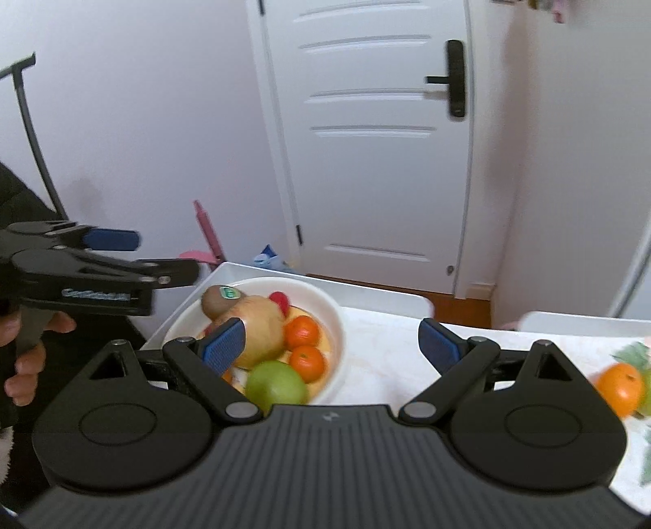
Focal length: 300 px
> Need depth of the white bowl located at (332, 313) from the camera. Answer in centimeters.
31.1
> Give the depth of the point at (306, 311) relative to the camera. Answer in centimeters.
34.2
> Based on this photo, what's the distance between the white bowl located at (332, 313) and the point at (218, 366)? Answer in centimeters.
21.5
